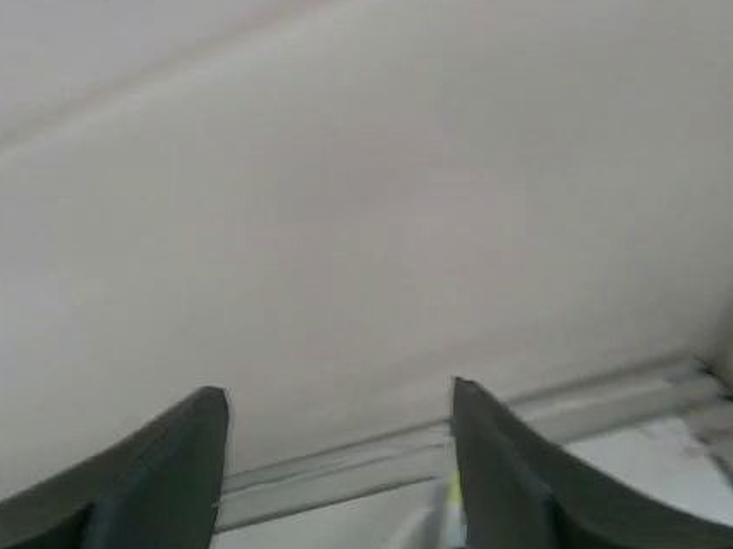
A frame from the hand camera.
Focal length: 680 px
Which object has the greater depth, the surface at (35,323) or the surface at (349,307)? That would be the surface at (349,307).
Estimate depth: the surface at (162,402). That's 42.6 centimeters.
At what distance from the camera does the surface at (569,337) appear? About 48.9 centimeters.
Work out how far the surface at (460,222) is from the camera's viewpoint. Looks like 38.4 centimeters.
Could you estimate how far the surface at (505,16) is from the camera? Somewhere near 30.5 centimeters.
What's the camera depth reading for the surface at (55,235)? Maybe 32.3 centimeters.
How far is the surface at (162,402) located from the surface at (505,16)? Looks like 29.9 centimeters.
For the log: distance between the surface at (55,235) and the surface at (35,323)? Best guess: 6.2 centimeters.
